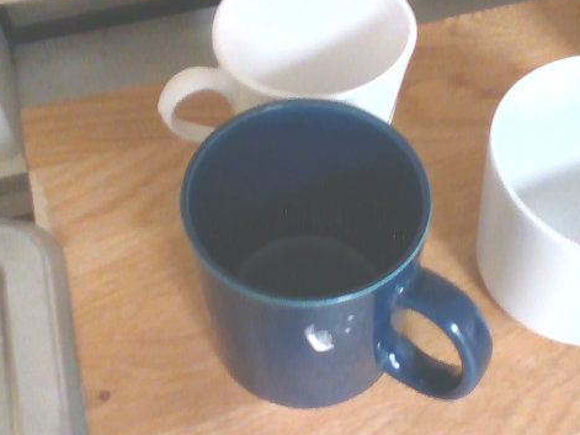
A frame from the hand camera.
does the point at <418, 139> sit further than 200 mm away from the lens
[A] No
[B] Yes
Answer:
[B] Yes
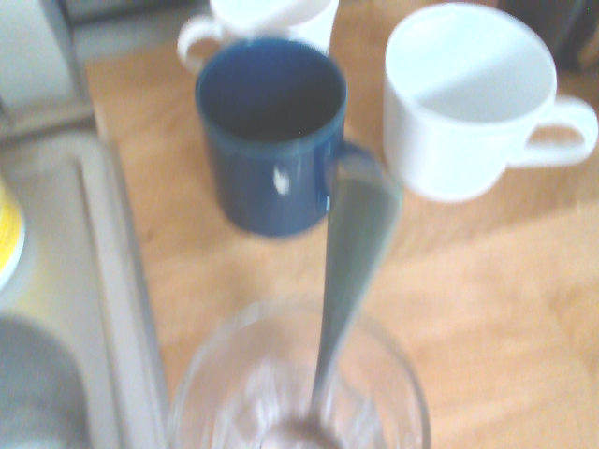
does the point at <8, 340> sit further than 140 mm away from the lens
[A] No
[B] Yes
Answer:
[B] Yes
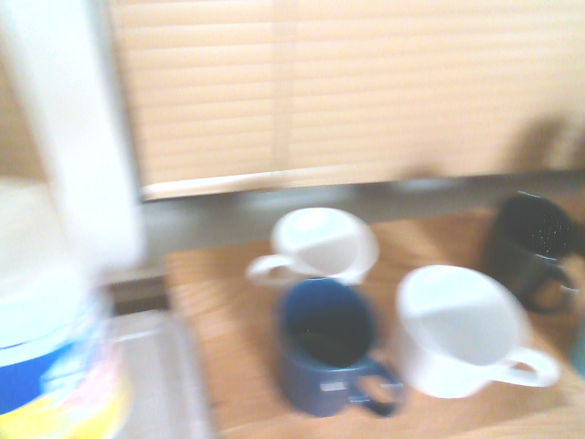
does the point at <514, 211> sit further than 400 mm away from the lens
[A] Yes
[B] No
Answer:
[A] Yes
